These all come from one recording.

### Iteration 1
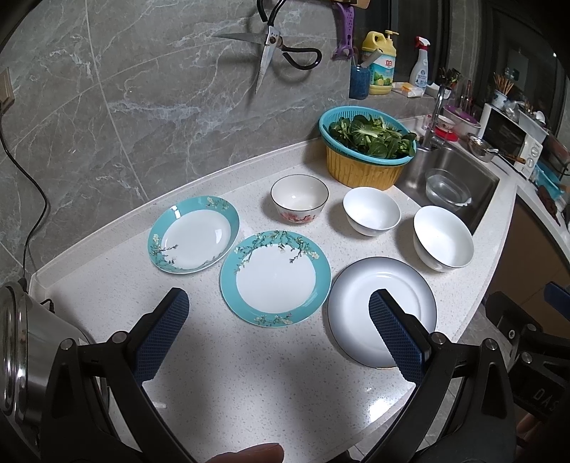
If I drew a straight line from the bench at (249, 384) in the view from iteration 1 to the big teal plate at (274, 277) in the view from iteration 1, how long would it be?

about 7.0 inches

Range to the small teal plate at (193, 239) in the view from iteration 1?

about 16.4 inches


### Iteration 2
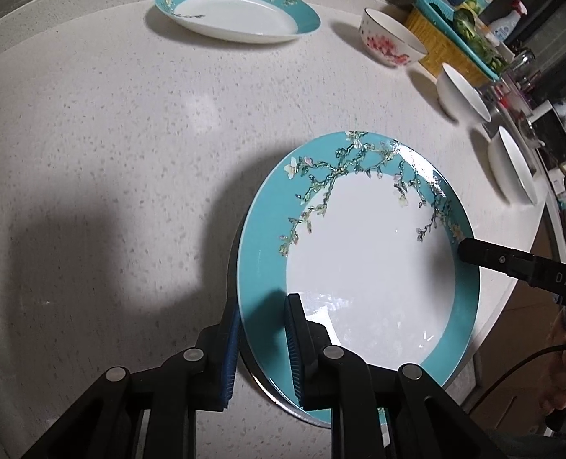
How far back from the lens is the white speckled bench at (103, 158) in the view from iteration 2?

about 5.7 inches


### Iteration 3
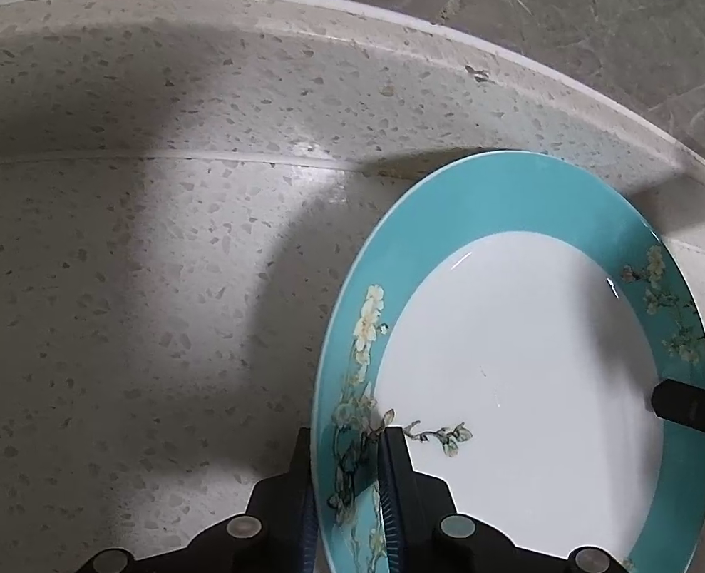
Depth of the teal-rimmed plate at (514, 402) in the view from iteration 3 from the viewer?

about 6.5 inches

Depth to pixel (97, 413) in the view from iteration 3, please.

about 5.0 inches


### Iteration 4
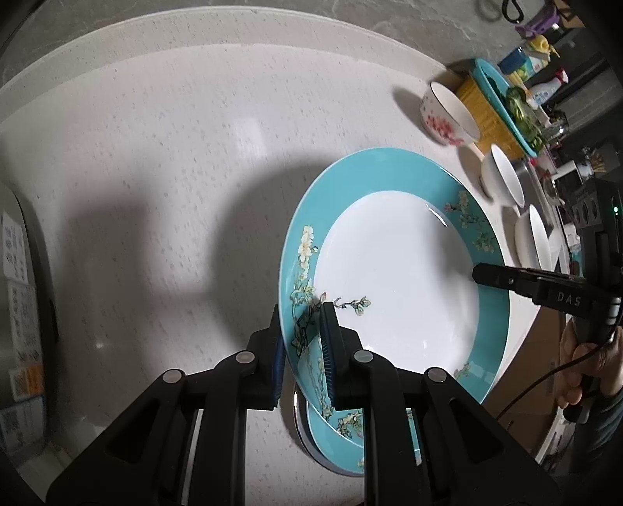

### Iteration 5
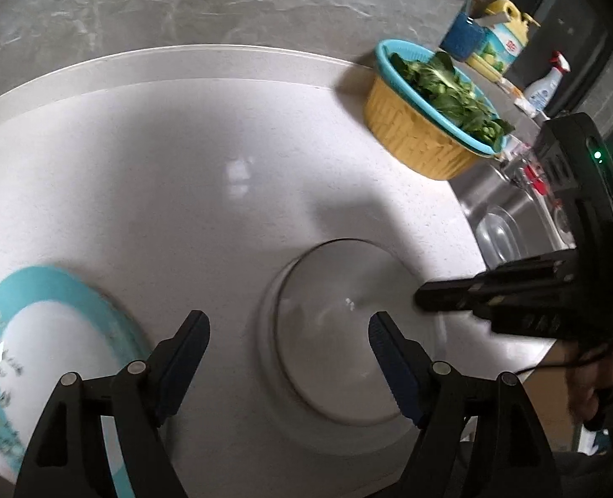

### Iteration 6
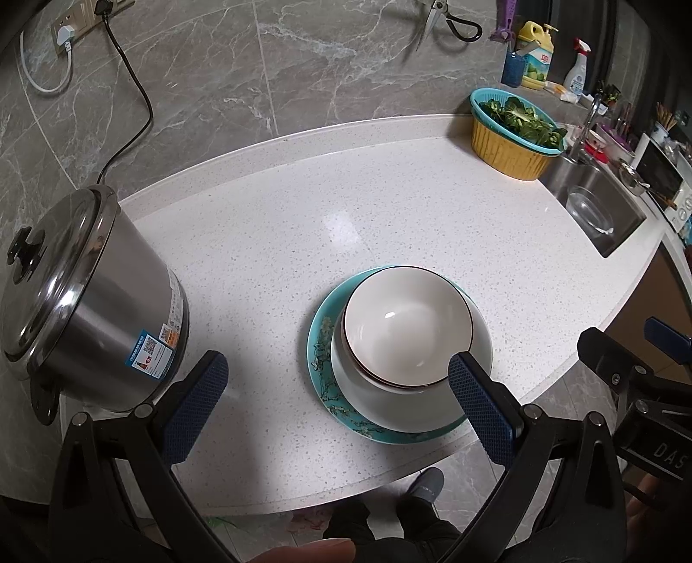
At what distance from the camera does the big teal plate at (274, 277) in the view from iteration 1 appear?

about 14.1 inches

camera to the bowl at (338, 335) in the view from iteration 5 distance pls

about 8.1 inches

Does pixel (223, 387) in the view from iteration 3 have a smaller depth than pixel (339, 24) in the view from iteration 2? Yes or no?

yes

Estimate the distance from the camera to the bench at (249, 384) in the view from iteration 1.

about 9.8 inches

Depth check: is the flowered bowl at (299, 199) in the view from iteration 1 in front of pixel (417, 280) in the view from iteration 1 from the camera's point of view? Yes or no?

no

